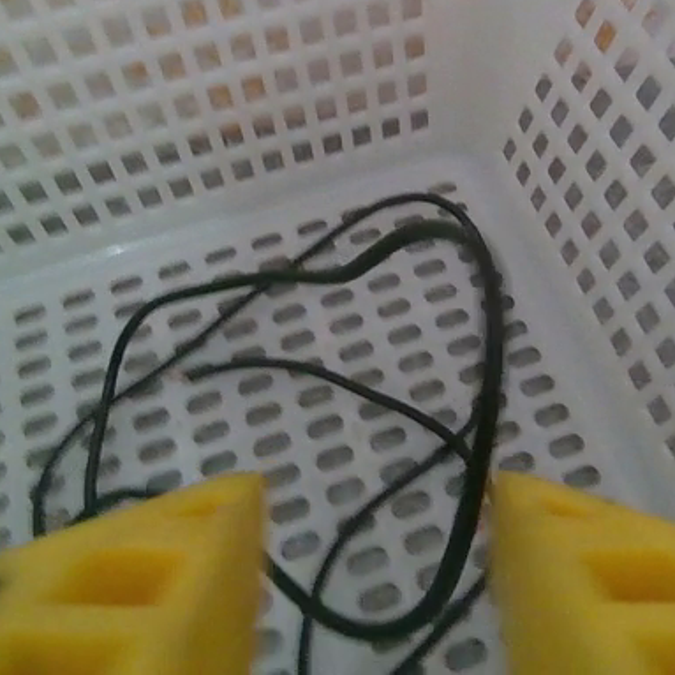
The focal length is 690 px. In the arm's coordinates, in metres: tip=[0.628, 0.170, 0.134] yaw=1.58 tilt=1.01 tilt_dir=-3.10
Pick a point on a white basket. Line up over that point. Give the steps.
White basket: pixel (96, 92)
Where the gripper would land: (400, 584)
Gap right in the image ≈ -0.083 m
Gap up in the image ≈ 0.122 m
Image right, in the arm's axes = (cos(yaw), sin(yaw)) = (cos(1.58), sin(1.58)) = (-0.009, 1.000)
Image up, in the arm's axes = (-sin(yaw), cos(yaw)) = (-1.000, -0.009)
Move = gap right × image right + gap up × image up = -0.083 × (-0.009, 1.000) + 0.122 × (-1.000, -0.009) = (-0.121, -0.084) m
Target = tip + move = (0.628, 0.170) + (-0.121, -0.084) = (0.507, 0.086) m
Distance to move = √((-0.121)² + (-0.084)²) = 0.147 m
Already lined up (within 0.02 m)? 0.147 ≥ 0.02, so no
